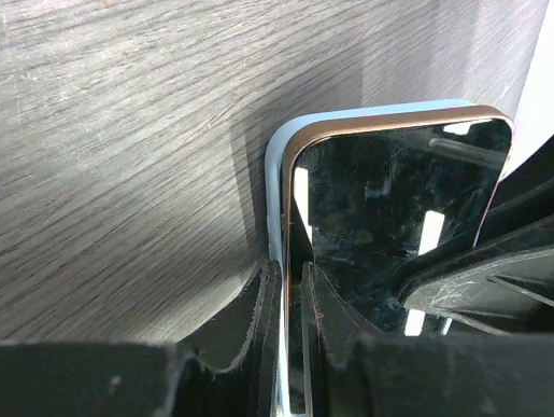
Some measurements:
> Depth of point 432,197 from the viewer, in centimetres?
14.2
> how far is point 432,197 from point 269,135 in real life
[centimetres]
5.9
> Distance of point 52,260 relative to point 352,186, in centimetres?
8.4
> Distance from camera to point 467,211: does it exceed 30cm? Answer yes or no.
no
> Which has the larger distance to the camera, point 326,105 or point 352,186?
point 326,105
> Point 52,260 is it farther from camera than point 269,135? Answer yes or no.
no
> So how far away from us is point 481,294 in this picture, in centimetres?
17.1
